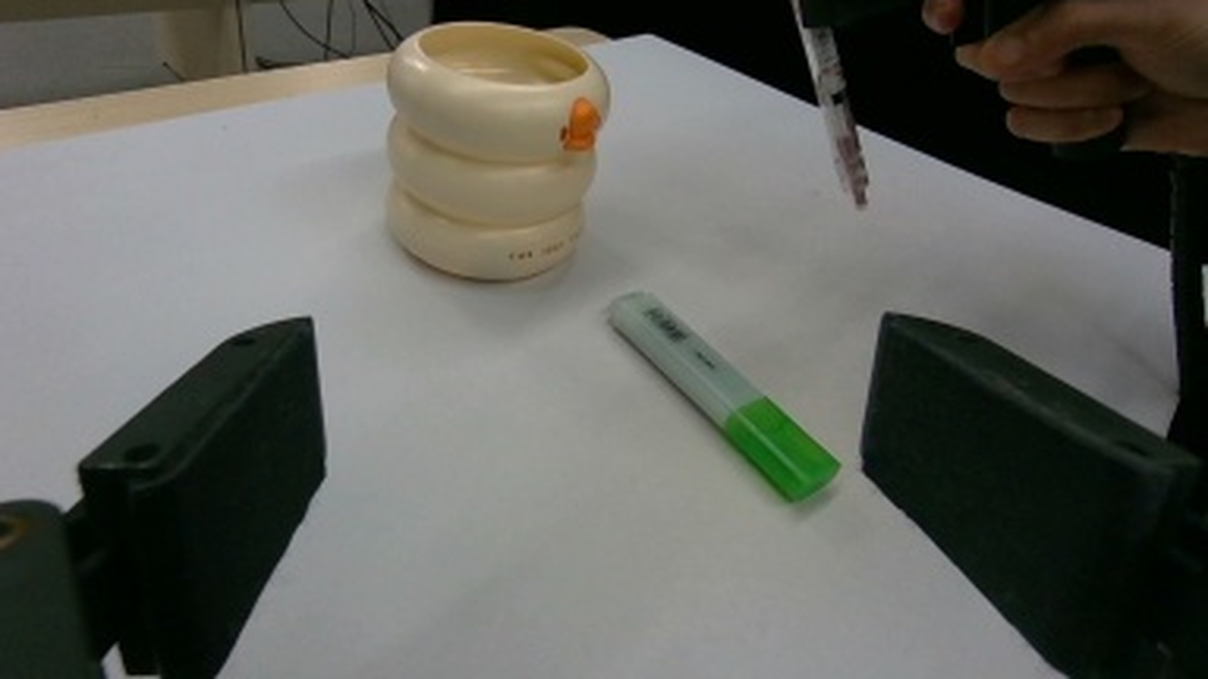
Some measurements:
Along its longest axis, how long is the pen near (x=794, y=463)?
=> around 117 millimeters
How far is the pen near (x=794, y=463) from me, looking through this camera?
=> It's 255 millimeters away.
